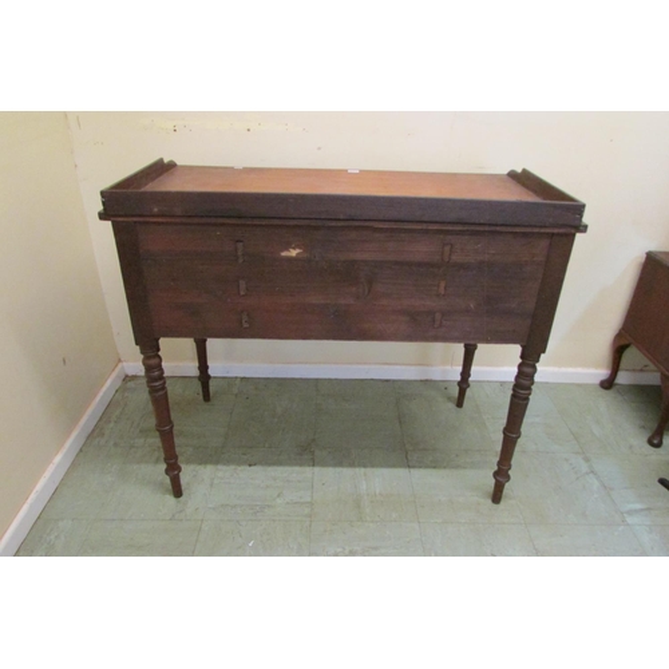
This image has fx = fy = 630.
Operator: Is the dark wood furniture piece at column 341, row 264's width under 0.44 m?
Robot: no
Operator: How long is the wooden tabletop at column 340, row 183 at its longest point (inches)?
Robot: 38.1 in
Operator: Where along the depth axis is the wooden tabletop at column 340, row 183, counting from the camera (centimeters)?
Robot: 155.2 cm
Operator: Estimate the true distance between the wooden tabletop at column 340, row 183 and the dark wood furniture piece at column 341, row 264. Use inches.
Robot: 10.7 in
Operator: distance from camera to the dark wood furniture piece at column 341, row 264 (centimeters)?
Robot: 138.8 cm
